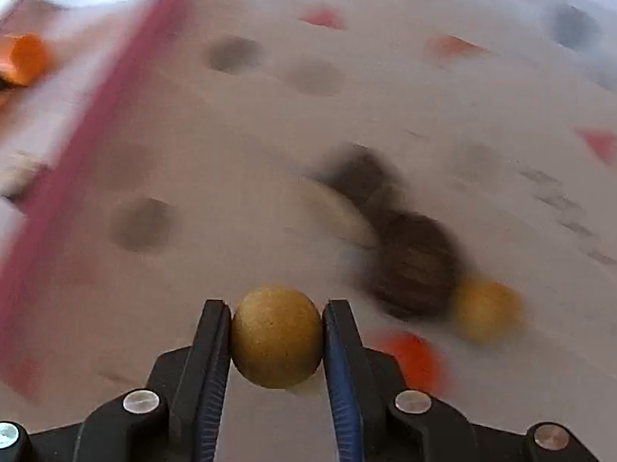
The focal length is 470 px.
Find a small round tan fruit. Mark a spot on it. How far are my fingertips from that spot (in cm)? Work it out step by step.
Where the fingertips would meet: at (279, 317), depth ≈ 12.9 cm
Small round tan fruit: at (276, 337), depth ≈ 10.8 cm
Ahead = object depth − fingertip depth = 10.8 − 12.9 = -2.1 cm
Right of the fingertips ≈ -0.1 cm
Down from the fingertips ≈ -0.1 cm
Total distance = √(ahead² + right² + down²) = √((-2.1)² + (-0.1)² + (-0.1)²) = 2.1 cm
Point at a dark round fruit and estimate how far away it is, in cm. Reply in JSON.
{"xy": [416, 263], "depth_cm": 17.4}
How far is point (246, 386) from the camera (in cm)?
18.0
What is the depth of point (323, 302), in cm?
19.3
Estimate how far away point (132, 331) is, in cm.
20.2
